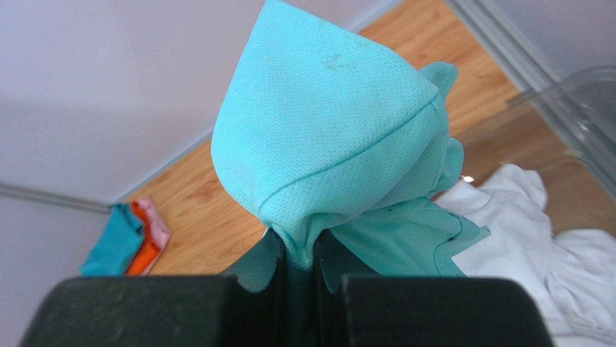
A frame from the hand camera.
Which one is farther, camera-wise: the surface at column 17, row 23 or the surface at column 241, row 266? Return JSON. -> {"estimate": "surface at column 17, row 23"}
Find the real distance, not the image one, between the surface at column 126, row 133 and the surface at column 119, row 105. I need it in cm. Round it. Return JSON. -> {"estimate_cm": 10}
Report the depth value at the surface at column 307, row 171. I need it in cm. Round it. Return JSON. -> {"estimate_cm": 10}
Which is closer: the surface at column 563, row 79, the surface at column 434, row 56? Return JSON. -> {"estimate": "surface at column 563, row 79"}
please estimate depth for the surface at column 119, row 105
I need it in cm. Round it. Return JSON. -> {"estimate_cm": 69}
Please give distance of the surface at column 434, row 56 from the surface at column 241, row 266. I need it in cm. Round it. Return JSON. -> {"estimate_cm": 61}
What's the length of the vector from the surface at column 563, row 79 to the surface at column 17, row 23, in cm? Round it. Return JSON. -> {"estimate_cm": 84}
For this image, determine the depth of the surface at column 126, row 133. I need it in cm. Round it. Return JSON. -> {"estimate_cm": 76}
